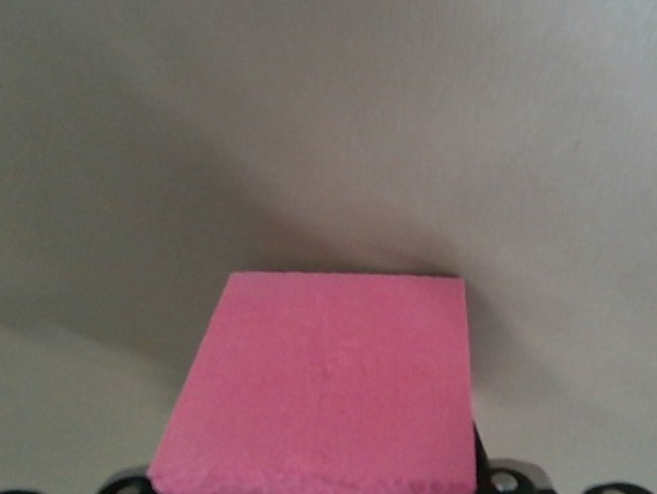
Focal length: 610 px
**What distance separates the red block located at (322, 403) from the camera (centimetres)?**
~12.2 cm

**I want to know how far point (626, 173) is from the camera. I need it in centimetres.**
~12.7 cm

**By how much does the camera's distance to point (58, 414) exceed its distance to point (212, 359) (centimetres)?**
~7.2 cm

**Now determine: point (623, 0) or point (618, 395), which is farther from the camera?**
point (618, 395)

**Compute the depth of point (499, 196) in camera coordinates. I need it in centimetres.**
~13.6 cm

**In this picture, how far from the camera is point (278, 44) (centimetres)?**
~12.7 cm

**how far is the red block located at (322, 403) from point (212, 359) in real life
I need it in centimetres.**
~2.7 cm

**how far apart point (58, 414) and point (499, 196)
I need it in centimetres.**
~15.7 cm

